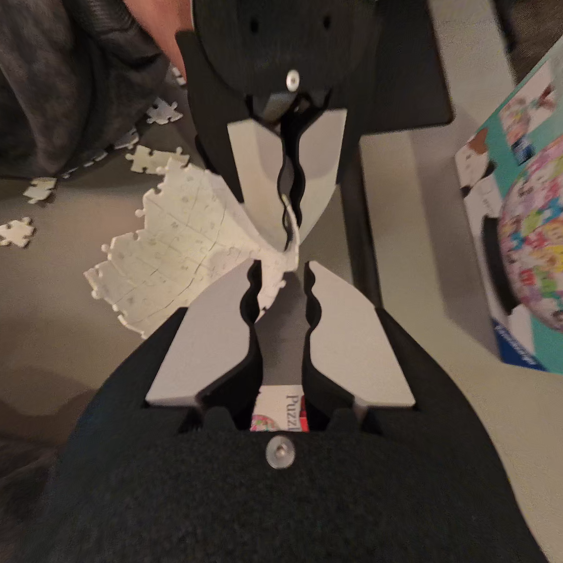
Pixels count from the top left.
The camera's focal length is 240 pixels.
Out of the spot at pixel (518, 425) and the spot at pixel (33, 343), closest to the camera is the spot at pixel (518, 425).
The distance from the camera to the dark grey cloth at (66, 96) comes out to 18.2 cm.
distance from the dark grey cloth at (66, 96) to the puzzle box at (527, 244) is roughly 34.6 cm
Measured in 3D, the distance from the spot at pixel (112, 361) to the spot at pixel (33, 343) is 8.4 cm.
